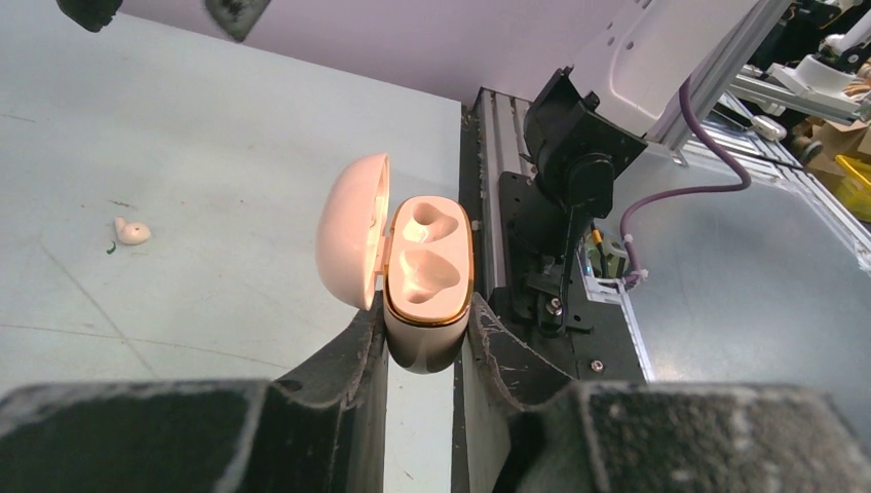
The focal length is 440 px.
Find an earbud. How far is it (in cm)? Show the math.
Position in the image: (131, 232)
Opposite edges: (115, 231), (149, 231)
Size in pixels = 149 − 115 = 34 px
Real size ≈ 2.4 cm
Depth = focal length × real size / size in pixels = 440 × 2.4 / 34 = 31.1 cm
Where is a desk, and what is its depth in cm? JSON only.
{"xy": [205, 123], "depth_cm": 43.2}
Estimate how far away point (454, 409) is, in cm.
28.9
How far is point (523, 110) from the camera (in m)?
0.630
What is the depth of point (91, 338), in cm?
26.0
